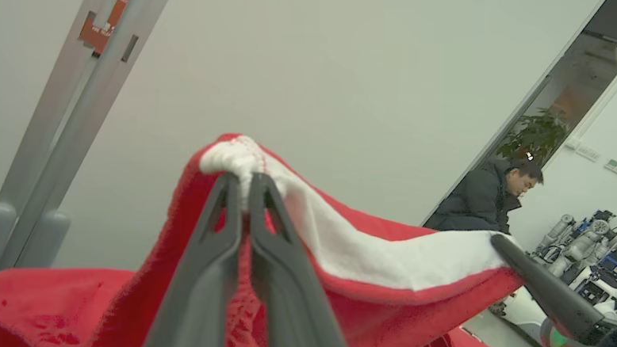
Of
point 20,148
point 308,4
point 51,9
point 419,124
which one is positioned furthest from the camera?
point 419,124

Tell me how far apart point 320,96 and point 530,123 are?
4.117m

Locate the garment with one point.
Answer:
(55, 336)

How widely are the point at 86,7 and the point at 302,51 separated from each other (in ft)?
1.009

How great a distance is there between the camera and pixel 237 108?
0.562 m

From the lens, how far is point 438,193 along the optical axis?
1124mm

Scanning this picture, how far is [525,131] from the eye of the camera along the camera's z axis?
417.1cm

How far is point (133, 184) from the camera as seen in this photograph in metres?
0.524

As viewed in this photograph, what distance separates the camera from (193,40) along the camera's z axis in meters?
0.463

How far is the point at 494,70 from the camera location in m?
0.931

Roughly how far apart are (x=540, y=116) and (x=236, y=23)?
14.242ft

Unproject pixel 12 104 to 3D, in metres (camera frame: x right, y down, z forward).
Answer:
(-0.324, -0.077, 0.369)

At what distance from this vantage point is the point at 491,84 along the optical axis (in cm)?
96.0

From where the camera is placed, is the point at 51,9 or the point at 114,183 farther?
the point at 114,183

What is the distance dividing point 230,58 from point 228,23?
4.8 centimetres

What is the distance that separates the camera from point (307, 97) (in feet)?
2.089

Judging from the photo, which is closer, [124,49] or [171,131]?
[124,49]

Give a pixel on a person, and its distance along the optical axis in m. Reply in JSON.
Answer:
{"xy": [484, 196], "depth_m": 2.532}

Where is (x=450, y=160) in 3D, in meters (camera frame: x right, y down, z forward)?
(0.346, -0.035, 1.050)
